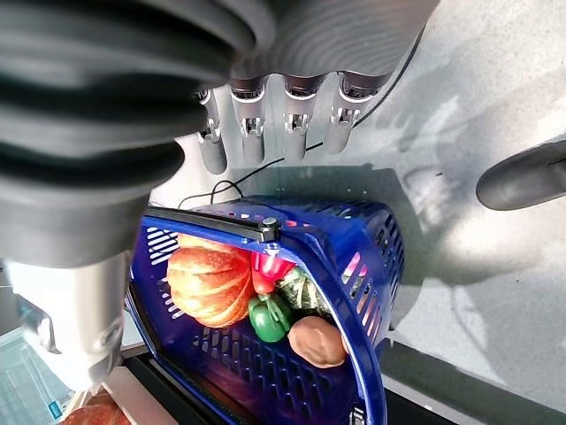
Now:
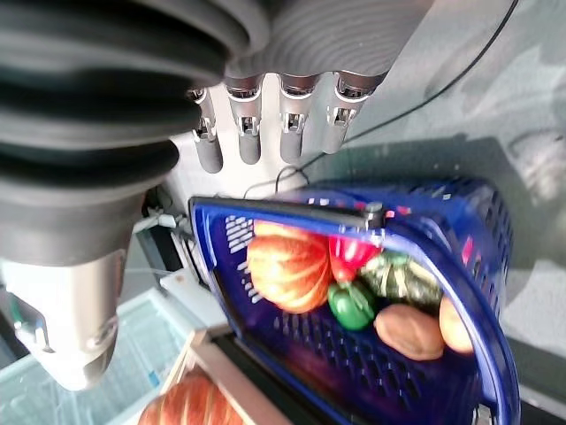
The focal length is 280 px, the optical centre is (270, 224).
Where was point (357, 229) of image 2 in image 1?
[257, 242]
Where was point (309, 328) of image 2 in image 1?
[228, 343]
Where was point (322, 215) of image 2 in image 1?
[228, 227]
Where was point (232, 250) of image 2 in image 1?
[153, 262]
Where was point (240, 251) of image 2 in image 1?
[161, 264]
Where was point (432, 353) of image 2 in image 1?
[334, 362]
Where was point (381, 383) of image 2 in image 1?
[289, 394]
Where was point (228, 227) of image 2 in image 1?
[148, 238]
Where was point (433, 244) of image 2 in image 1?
[316, 258]
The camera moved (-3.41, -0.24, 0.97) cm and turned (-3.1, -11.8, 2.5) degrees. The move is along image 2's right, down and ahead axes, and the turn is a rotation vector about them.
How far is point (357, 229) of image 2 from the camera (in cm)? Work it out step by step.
Match in image 1: (257, 242)
Lens distortion: small
With the camera's turn undone = (257, 242) rotated by (3.1, 11.8, -2.5) degrees = (315, 226)
Shift in x = 315 - 357 = -42 px
Pixels from centre = 315 - 270 = 45 px
Depth = (focal length × move right - pixels from centre × move ahead) / shift = (280 × (-3.41) - 45 × 0.97) / (-42) = (-954.8 - 43.65) / (-42) = -998.45 / (-42) = 23.8 cm
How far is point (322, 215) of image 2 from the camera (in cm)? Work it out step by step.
Match in image 1: (228, 227)
Lens distortion: small
With the camera's turn undone = (228, 227) rotated by (3.1, 11.8, -2.5) degrees = (286, 212)
Shift in x = 286 - 322 = -36 px
Pixels from centre = 286 - 270 = 16 px
Depth = (focal length × move right - pixels from centre × move ahead) / shift = (280 × (-3.41) - 16 × 0.97) / (-36) = (-954.8 - 15.52) / (-36) = -970.32 / (-36) = 27.0 cm
